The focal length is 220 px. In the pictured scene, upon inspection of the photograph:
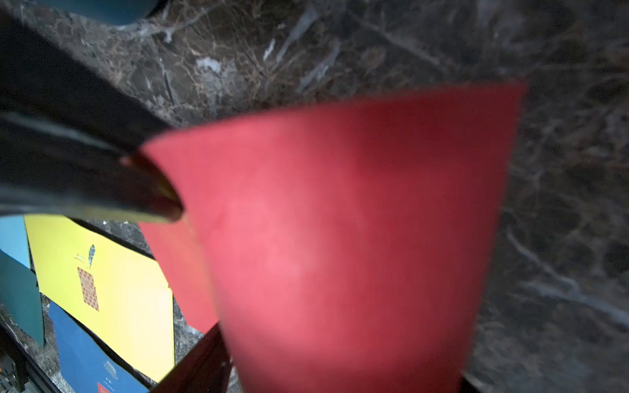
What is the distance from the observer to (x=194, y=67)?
113mm

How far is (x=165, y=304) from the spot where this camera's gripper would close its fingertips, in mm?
127

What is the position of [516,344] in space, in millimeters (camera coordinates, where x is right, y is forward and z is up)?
(75, 80, -48)

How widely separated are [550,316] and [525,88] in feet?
0.233

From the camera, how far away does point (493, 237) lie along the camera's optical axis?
0.077 metres

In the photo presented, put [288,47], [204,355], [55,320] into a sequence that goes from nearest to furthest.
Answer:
[204,355]
[288,47]
[55,320]

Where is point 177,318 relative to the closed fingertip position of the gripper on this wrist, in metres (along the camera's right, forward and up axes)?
(-0.097, 0.064, -0.028)

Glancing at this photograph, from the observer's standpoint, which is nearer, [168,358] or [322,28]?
[322,28]

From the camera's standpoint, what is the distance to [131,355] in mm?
196

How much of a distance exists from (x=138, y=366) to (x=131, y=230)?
0.123 m

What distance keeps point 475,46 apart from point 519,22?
0.036 feet

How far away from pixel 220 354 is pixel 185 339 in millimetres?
107

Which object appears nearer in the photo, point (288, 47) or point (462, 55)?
point (462, 55)

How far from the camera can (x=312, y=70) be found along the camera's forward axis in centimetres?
9.0

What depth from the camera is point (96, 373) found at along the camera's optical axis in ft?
0.762

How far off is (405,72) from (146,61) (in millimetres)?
138

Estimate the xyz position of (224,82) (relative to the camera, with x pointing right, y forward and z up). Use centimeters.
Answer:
(-4.2, 10.8, 5.4)

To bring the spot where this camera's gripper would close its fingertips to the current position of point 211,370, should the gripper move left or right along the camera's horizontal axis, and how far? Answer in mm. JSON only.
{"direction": "left", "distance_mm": 34}

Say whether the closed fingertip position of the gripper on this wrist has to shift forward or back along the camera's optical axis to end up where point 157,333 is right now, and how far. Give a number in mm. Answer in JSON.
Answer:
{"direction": "forward", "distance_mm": 77}

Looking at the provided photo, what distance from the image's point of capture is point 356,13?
81 mm

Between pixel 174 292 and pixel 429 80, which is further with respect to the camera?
pixel 174 292

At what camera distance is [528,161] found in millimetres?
70

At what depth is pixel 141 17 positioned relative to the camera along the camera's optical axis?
0.385 ft

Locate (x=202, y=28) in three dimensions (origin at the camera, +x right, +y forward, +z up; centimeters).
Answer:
(-5.2, 10.7, 7.8)

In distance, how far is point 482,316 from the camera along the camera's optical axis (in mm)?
83

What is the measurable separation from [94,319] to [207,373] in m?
0.232

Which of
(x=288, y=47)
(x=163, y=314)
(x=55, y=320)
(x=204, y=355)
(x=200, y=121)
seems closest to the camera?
(x=204, y=355)
